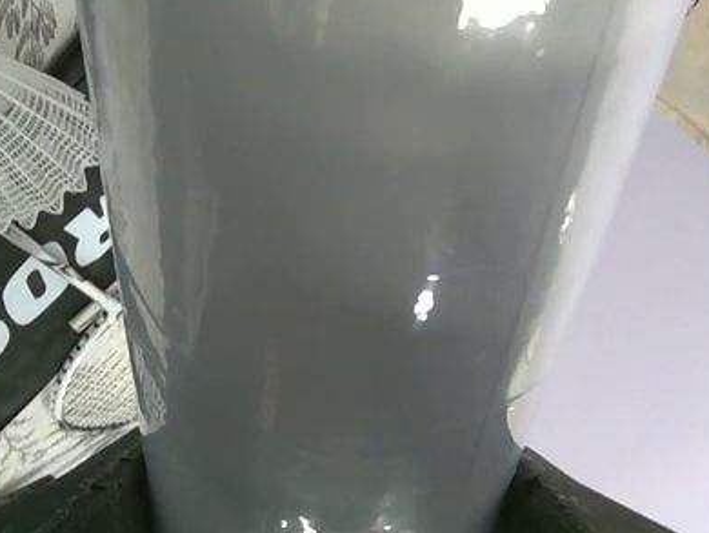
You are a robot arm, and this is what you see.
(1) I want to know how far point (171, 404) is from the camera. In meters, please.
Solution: 0.094 meters
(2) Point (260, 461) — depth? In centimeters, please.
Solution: 9.0 centimeters
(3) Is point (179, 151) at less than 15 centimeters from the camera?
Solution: Yes
